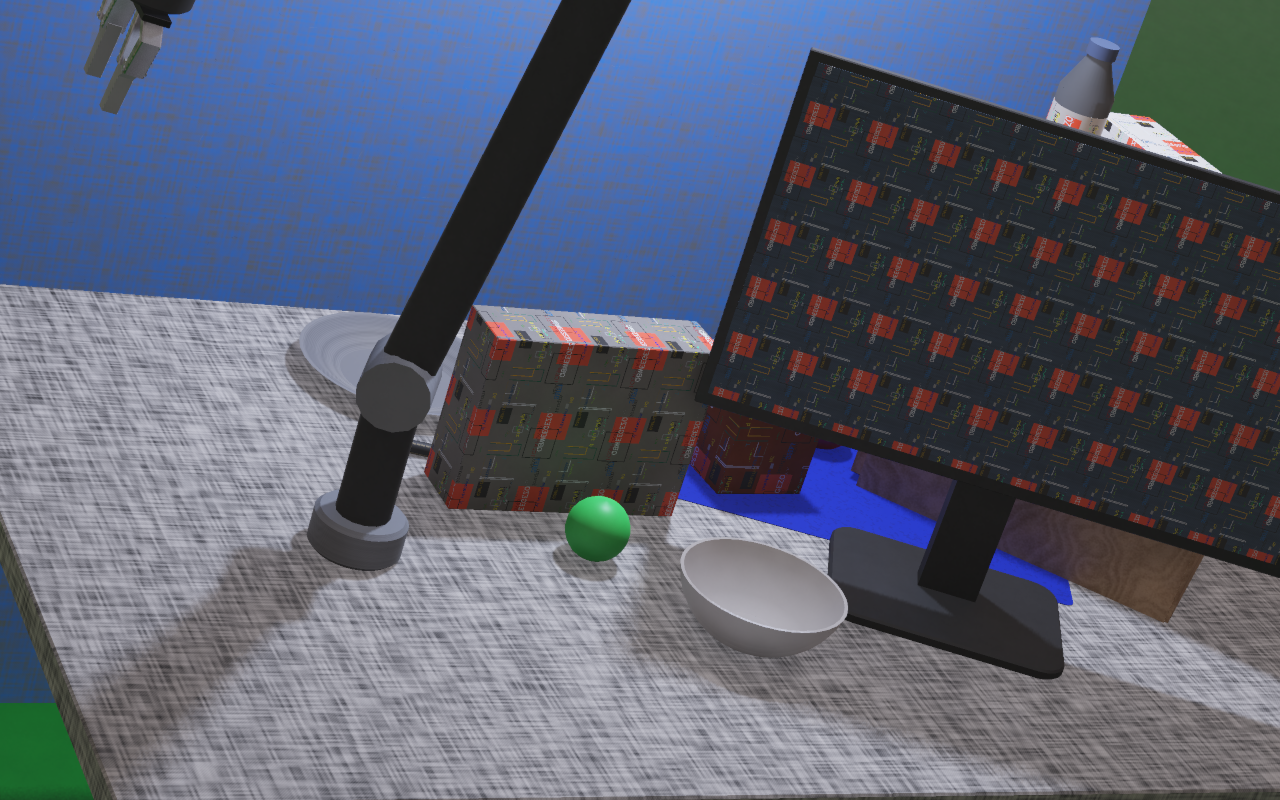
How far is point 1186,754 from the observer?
7.981 ft

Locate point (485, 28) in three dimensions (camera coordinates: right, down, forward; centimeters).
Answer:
(-16.2, -39.1, 295.5)

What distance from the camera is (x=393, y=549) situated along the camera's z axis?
231.0 centimetres

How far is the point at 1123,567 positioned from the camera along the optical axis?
2.647 m

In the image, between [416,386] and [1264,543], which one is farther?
[1264,543]

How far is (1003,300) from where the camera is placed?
7.937ft

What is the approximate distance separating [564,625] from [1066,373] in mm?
496

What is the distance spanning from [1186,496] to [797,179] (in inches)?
17.76

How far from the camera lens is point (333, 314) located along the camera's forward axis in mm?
2680

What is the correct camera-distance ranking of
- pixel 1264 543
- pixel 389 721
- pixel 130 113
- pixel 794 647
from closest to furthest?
1. pixel 389 721
2. pixel 794 647
3. pixel 1264 543
4. pixel 130 113

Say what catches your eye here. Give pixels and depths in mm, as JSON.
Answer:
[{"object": "ball", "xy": [597, 528], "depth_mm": 2401}, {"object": "box", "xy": [569, 411], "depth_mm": 2442}]

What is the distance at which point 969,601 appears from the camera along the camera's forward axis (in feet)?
8.365

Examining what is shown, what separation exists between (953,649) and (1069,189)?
41.8 cm

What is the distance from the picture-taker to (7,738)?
10.123ft

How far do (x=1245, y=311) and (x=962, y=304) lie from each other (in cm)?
24.1

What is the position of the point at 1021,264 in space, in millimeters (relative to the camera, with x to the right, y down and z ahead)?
(326, -116, 2405)

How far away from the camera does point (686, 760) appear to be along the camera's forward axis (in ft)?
7.186

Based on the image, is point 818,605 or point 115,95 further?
point 818,605
